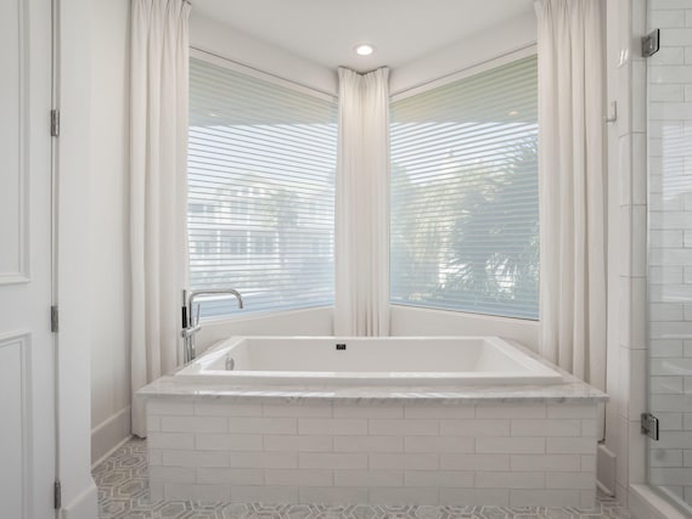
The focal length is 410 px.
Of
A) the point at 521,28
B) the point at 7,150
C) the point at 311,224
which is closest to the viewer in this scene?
the point at 7,150

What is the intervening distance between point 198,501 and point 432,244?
223cm

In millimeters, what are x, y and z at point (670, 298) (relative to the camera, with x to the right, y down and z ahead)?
(1288, 154, 1622)

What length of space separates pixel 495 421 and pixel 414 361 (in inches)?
35.5

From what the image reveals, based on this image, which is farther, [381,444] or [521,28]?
[521,28]

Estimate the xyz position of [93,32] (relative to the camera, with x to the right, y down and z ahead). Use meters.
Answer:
(-1.27, -1.14, 2.06)

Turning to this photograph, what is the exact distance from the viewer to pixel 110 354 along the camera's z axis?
223 cm

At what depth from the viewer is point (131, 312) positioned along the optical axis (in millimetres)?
2309

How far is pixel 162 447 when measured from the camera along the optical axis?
5.75 feet

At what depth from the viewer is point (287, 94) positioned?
126 inches

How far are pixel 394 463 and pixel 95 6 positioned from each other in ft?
8.67

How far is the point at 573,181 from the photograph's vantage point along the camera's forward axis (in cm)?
226

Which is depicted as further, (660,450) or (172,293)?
(172,293)

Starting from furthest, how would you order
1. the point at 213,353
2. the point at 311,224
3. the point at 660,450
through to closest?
the point at 311,224, the point at 213,353, the point at 660,450

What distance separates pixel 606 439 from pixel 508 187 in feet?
5.18

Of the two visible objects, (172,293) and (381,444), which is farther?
(172,293)

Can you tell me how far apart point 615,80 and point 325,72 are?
216 cm

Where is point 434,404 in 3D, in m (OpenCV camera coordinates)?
(0.37, 0.60, 1.69)

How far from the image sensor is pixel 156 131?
2.35m

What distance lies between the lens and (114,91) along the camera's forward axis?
223 centimetres

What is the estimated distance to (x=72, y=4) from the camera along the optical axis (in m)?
1.47

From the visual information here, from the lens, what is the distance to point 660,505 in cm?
155

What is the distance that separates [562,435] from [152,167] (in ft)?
8.01
